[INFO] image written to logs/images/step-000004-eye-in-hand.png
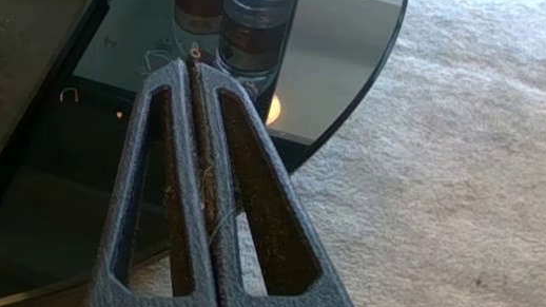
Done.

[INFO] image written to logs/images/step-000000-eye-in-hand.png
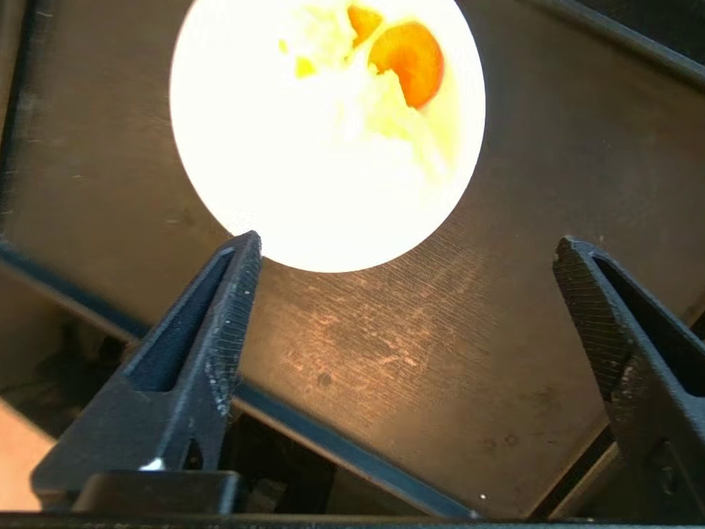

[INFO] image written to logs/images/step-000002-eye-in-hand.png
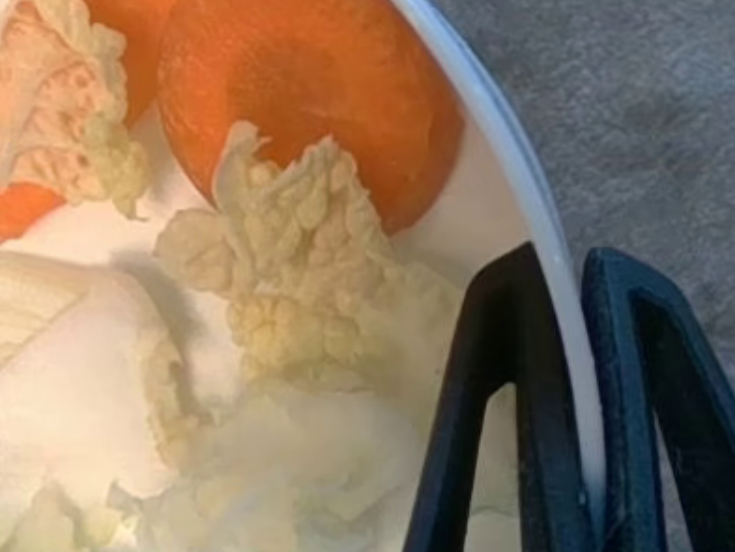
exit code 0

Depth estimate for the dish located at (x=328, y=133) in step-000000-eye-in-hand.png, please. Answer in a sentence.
Along the camera's viewing axis, the dish located at (x=328, y=133) in step-000000-eye-in-hand.png is 0.213 m out.

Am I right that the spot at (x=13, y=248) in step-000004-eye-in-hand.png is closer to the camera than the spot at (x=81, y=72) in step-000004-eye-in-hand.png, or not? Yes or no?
yes

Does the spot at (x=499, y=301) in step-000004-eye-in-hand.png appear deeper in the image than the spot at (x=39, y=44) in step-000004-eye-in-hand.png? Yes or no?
yes

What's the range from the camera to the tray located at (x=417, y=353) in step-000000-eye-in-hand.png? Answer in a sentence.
Relative to the camera, the tray located at (x=417, y=353) in step-000000-eye-in-hand.png sits at a depth of 0.245 m.

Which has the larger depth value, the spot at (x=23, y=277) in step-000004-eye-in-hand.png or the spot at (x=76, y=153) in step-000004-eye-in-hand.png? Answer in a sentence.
Of the pair the spot at (x=23, y=277) in step-000004-eye-in-hand.png and the spot at (x=76, y=153) in step-000004-eye-in-hand.png, the one farther out is the spot at (x=76, y=153) in step-000004-eye-in-hand.png.

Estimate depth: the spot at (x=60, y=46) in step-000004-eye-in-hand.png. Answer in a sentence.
The distance from the camera to the spot at (x=60, y=46) in step-000004-eye-in-hand.png comes out to 0.486 m.

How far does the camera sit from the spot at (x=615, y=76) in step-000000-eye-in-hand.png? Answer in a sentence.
The z-distance from the camera to the spot at (x=615, y=76) in step-000000-eye-in-hand.png is 0.188 m.

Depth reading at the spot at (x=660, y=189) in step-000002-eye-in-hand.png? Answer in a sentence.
Judging by eye, the spot at (x=660, y=189) in step-000002-eye-in-hand.png is 0.719 m from the camera.

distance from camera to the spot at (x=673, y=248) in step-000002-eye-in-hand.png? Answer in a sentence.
The picture puts the spot at (x=673, y=248) in step-000002-eye-in-hand.png at a depth of 0.682 m.

